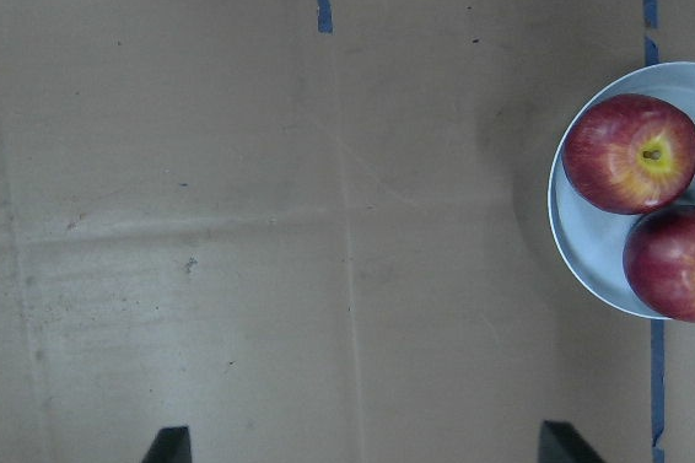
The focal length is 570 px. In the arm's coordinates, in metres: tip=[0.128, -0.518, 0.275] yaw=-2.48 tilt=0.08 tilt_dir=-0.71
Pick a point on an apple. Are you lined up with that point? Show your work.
Apple: pixel (631, 149)
Going straight down, the gripper lands at: (342, 295)
Offset right in the picture ≈ 0.178 m
Offset up in the picture ≈ 0.098 m
Picture right, in the arm's axes = (cos(yaw), sin(yaw)) = (cos(-2.48), sin(-2.48)) = (-0.789, -0.614)
Picture up, in the arm's axes = (-sin(yaw), cos(yaw)) = (0.614, -0.789)
Move = offset right * picture right + offset up * picture up = 0.178 * (-0.789, -0.614) + 0.098 * (0.614, -0.789) = (-0.080, -0.187) m
Goal = tip + move = (0.128, -0.518) + (-0.080, -0.187) = (0.048, -0.705) m
Distance to move = sqrt((-0.080)^2 + (-0.187)^2) = 0.203 m
Lined up (within 0.02 m)? 0.203 >= 0.02, so no
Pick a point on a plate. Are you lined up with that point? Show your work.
Plate: pixel (591, 235)
Going straight down, the gripper lands at: (342, 295)
Offset right in the picture ≈ 0.181 m
Offset up in the picture ≈ 0.043 m
Picture right, in the arm's axes = (cos(yaw), sin(yaw)) = (cos(-2.48), sin(-2.48)) = (-0.789, -0.614)
Picture up, in the arm's axes = (-sin(yaw), cos(yaw)) = (0.614, -0.789)
Move = offset right * picture right + offset up * picture up = 0.181 * (-0.789, -0.614) + 0.043 * (0.614, -0.789) = (-0.116, -0.145) m
Goal = tip + move = (0.128, -0.518) + (-0.116, -0.145) = (0.012, -0.663) m
Distance to move = sqrt((-0.116)^2 + (-0.145)^2) = 0.186 m
Lined up (within 0.02 m)? 0.186 >= 0.02, so no
